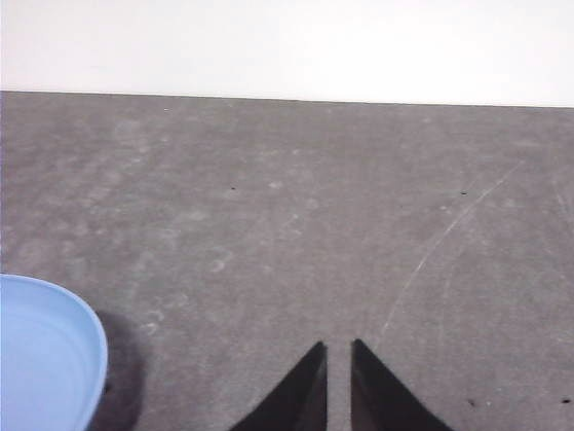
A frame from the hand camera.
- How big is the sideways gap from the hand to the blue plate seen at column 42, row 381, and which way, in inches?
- left: 6.2 inches
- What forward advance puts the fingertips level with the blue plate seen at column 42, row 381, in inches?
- approximately 4.0 inches
